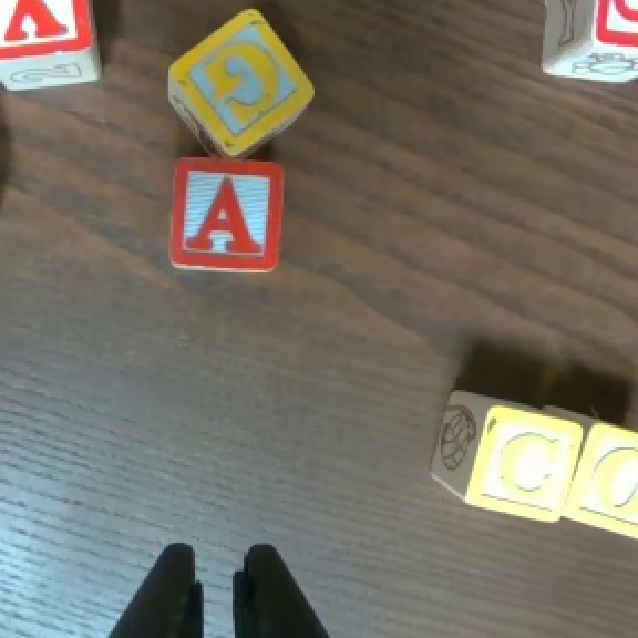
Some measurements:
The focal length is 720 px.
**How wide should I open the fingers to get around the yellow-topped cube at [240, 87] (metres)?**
Just about 0.03 m.

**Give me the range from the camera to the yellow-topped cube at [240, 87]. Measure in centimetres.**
It's about 20 cm away.

